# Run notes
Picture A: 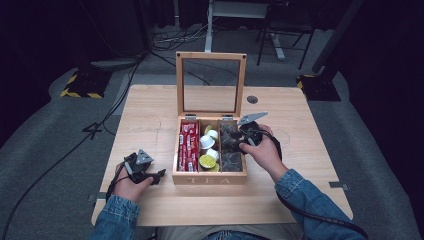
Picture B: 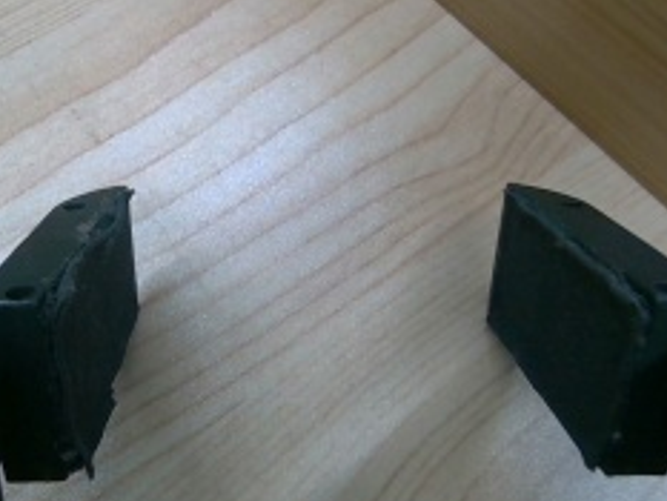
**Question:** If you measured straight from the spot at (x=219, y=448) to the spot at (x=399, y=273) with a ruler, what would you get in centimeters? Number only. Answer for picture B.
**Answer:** 4.2

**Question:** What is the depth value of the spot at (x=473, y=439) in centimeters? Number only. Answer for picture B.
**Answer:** 10.0

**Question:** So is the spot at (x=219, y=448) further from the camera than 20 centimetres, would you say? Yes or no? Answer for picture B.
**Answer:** no

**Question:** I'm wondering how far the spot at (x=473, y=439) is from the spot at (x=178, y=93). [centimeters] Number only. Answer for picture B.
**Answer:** 8.3

